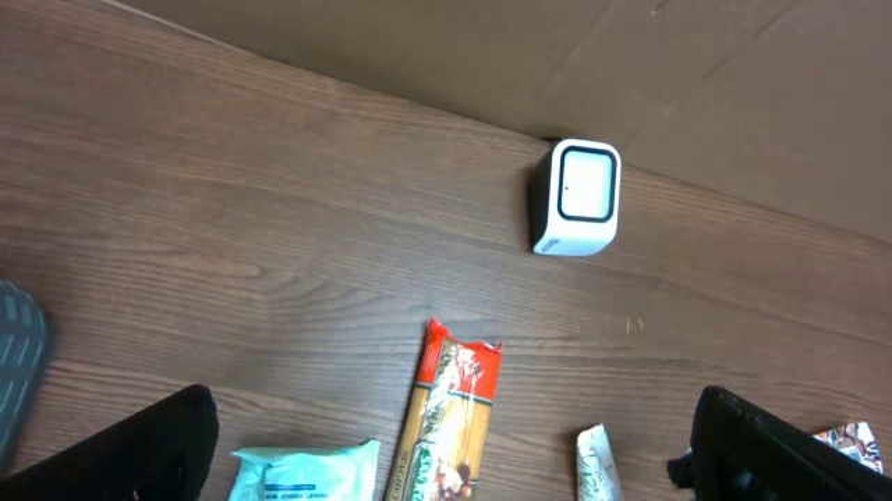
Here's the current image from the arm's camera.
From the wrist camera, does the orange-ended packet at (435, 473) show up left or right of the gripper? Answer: left
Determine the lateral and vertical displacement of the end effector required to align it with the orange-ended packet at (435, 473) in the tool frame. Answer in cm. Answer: left by 1.3 centimeters; down by 30.5 centimeters
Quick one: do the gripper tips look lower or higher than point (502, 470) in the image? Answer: higher
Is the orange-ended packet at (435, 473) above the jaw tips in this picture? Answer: no
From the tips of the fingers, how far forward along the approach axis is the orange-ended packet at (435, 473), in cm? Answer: around 22.1 centimeters
